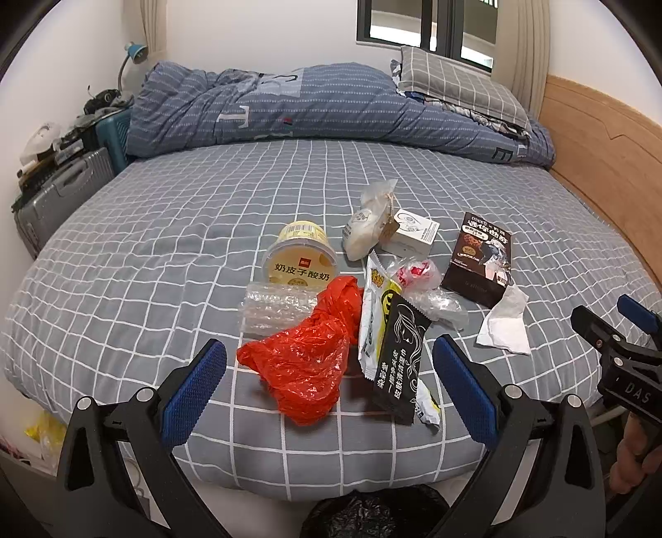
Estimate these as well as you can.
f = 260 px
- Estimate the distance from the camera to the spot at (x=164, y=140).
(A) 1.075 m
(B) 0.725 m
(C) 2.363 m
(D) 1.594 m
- B
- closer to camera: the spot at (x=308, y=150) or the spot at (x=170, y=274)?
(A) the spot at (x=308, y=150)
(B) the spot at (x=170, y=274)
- B
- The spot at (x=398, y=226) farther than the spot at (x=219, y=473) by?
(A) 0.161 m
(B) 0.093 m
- A
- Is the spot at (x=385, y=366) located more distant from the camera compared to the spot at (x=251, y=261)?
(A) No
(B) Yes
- A
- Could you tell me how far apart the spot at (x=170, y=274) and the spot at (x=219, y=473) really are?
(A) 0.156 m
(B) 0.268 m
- B
